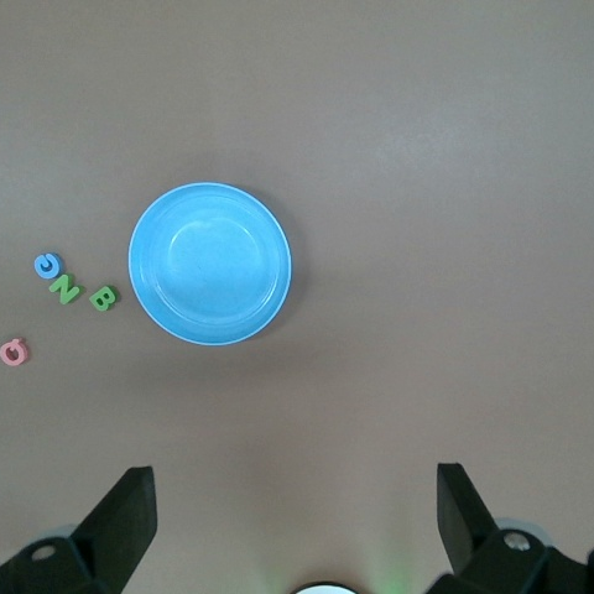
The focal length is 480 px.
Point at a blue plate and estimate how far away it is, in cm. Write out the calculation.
Pixel: (208, 256)
Edges: (129, 264), (291, 264)
Size in pixels = 291 − 129 = 162 px
Real size ≈ 19.7 cm
Depth = focal length × real size ÷ size in pixels = 480 × 19.7 ÷ 162 = 58.4 cm
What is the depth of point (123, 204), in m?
0.59
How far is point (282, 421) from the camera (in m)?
0.64
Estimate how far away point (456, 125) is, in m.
0.56
